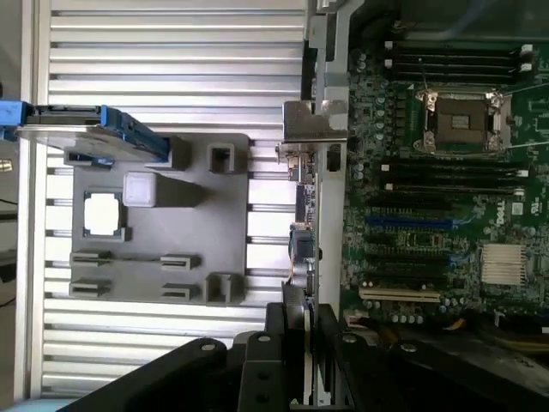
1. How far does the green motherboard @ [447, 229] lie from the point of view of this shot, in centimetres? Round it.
It's about 38 cm away.
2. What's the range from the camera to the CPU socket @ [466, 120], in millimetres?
It's about 373 mm away.
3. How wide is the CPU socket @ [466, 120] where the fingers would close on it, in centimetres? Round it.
It measures about 8 cm.
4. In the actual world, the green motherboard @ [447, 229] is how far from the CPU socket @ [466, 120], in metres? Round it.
roughly 0.12 m
